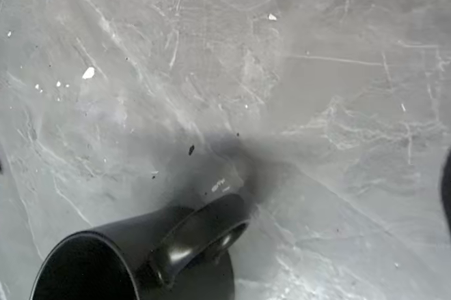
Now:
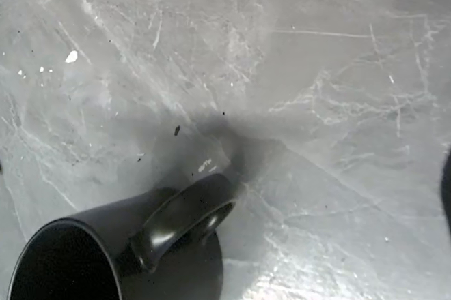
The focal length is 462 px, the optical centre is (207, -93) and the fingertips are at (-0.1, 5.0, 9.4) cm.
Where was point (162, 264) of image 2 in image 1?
[179, 280]
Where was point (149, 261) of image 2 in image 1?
[167, 276]
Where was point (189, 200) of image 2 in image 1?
[205, 219]
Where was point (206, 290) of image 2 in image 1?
out of view
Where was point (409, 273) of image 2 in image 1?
[418, 299]
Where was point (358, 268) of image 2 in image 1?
[368, 293]
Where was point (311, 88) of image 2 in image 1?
[324, 113]
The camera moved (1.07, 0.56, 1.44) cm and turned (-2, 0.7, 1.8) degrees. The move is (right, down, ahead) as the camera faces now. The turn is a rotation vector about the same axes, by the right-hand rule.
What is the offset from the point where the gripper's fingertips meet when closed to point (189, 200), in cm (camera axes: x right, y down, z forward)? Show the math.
In image 1: (205, 219)
Lens distortion: small
Without the rotation = (205, 219) rotated by (2, -0.7, -1.8) degrees = (209, 196)
Parallax in x = 209 − 189 = 20 px
Pixels from centre = 209 − 207 = 2 px
Depth = (focal length × move right − pixels from centre × move ahead) ÷ parallax = (462 × 1.07 − 2 × 1.44) ÷ 20 = (494.34 − 2.88) ÷ 20 = 491.46 ÷ 20 = 24.6 cm
Right of the camera ≈ -1.0 cm
Down from the camera ≈ 14.8 cm
Offset = (right, down, depth) − fingertips = (-1.0, 14.8, 24.6) − (-0.1, 5.0, 9.4) = (-0.9, 9.8, 15.2) cm
Between the fingers? no
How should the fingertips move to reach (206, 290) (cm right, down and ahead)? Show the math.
In image 1: out of view, so can't triangulate
Depth by eye ≈ 26.8 cm
Right of the camera ≈ -0.1 cm
Down from the camera ≈ 21.0 cm
Offset = (right, down, depth) − fingertips = (-0.1, 21.0, 26.8) − (-0.1, 5.0, 9.4) = (0.0, 16.0, 17.4) cm
Between the fingers? no
